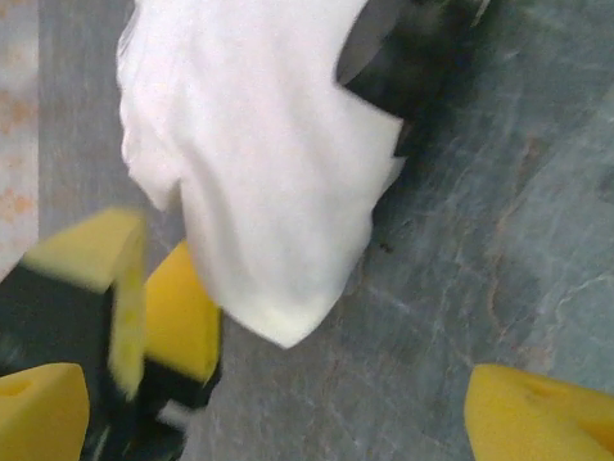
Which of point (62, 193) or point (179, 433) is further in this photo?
point (62, 193)

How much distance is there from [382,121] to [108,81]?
305 millimetres

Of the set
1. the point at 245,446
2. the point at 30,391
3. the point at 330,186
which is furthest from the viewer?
the point at 245,446

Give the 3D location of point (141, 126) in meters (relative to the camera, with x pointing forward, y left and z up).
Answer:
(0.195, 0.066, 0.042)

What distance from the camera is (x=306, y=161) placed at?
0.504 feet

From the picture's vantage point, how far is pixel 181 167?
0.188 meters

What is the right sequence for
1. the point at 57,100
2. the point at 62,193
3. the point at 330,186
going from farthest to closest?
the point at 62,193
the point at 57,100
the point at 330,186

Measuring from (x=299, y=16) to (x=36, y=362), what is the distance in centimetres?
13.1

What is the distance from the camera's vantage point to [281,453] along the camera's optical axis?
28.6cm

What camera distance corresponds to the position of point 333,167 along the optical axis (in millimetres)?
151

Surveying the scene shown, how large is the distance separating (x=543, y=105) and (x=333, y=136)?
0.189ft

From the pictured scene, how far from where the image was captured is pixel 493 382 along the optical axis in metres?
0.086

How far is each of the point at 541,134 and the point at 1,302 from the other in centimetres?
17.2

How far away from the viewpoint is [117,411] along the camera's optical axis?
15.8cm

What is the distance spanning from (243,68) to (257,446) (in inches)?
9.25

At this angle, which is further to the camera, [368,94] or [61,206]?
[61,206]

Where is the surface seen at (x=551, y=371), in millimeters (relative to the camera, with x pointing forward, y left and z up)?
(154, -72, -41)

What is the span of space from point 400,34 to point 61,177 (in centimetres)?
51.2

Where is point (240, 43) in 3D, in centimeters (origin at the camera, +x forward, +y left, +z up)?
(15.3, 2.1, 5.9)

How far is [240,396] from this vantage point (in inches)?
12.17

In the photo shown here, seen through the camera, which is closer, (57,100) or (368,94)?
(368,94)

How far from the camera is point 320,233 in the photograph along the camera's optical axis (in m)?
0.167

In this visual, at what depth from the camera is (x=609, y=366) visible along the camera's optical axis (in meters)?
0.141
